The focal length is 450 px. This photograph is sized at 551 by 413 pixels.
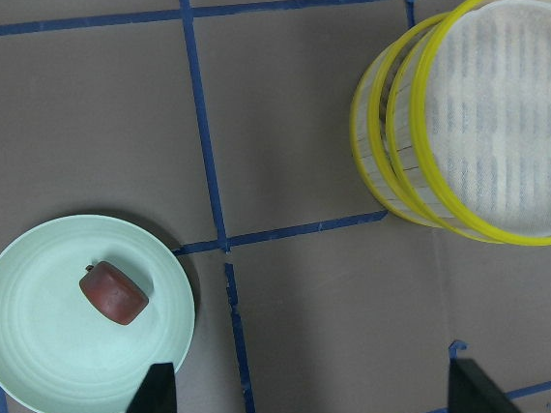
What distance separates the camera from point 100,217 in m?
0.430

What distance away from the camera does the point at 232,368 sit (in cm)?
48.1

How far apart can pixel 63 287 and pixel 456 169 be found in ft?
1.278

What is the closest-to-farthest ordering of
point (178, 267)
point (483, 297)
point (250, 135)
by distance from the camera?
point (178, 267)
point (250, 135)
point (483, 297)

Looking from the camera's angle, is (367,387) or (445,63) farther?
(367,387)

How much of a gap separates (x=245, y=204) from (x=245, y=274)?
0.075 meters

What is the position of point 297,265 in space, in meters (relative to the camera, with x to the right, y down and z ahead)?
(0.024, 0.065, 0.491)

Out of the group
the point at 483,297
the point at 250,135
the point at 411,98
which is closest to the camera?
the point at 411,98

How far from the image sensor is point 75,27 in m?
0.450

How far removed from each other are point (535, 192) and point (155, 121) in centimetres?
36.8

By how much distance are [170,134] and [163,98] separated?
3.8 cm

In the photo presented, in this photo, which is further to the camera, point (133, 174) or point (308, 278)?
point (308, 278)

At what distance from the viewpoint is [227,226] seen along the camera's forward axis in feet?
1.568

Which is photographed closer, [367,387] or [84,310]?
[84,310]

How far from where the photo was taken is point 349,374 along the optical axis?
1.651 feet

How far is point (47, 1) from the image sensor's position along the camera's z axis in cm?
44.5

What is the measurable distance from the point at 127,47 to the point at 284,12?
0.170 meters

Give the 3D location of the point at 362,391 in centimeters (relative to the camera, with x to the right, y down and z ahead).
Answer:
(9.9, 21.0, 50.6)

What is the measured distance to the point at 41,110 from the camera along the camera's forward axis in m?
0.446

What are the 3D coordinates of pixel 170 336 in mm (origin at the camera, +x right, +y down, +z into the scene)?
(-107, 133, 457)

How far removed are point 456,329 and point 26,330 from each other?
467 millimetres

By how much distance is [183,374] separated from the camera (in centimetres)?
47.3

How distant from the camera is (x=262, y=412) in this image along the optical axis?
48.7 cm
